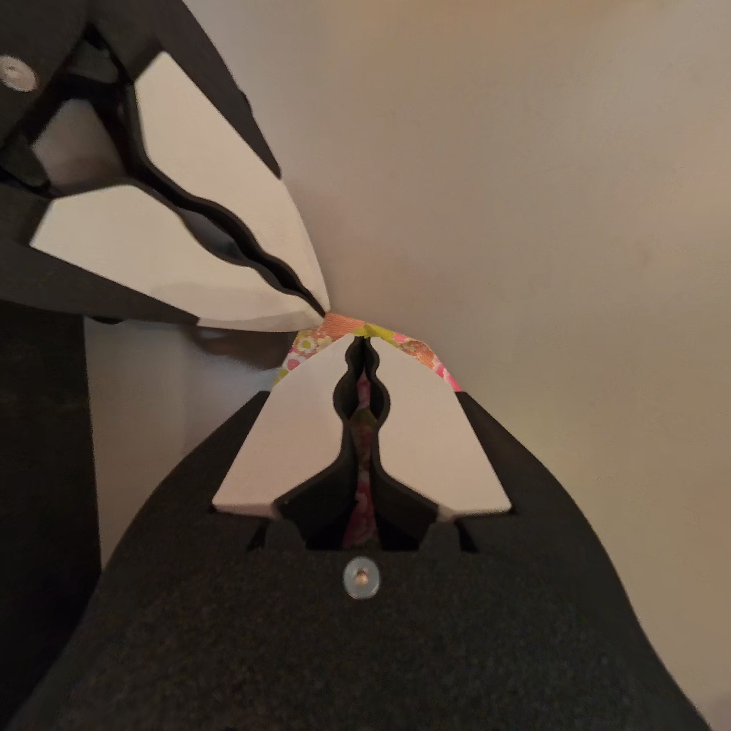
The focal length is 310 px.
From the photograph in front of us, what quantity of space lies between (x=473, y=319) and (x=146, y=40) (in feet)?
0.46

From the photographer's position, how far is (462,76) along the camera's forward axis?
161 mm

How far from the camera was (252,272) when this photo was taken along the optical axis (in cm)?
10.8

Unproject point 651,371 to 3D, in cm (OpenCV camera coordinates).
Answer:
(13.1, 0.3, 14.0)

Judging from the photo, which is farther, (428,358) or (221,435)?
(428,358)

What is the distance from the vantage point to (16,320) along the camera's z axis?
155mm

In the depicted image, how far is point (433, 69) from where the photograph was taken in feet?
0.53

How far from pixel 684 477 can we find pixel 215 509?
0.19m

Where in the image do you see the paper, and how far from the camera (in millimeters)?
[419, 348], 142 millimeters

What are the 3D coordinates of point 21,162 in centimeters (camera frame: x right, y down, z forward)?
(-7.8, -4.6, 6.9)

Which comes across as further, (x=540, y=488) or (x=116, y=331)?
(x=116, y=331)

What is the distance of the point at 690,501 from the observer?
0.13m

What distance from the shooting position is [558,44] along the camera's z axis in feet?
0.53

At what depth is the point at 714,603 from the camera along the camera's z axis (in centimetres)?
12.9

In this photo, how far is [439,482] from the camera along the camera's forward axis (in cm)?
6.8

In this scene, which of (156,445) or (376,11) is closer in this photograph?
(156,445)

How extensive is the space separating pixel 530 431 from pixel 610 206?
0.385 ft

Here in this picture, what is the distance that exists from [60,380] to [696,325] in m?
0.31
